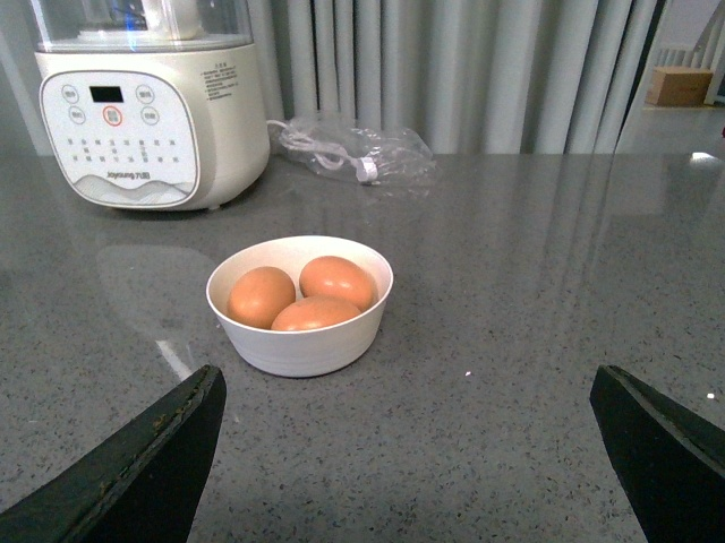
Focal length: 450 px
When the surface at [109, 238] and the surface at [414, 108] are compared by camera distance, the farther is the surface at [414, 108].
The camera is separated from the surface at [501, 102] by 682 millimetres.
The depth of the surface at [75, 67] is 398 millimetres.
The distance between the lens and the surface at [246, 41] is 483 millimetres.
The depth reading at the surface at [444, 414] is 249 millimetres.
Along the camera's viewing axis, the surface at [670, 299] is 344 millimetres out.
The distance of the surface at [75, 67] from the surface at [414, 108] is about 455 millimetres.
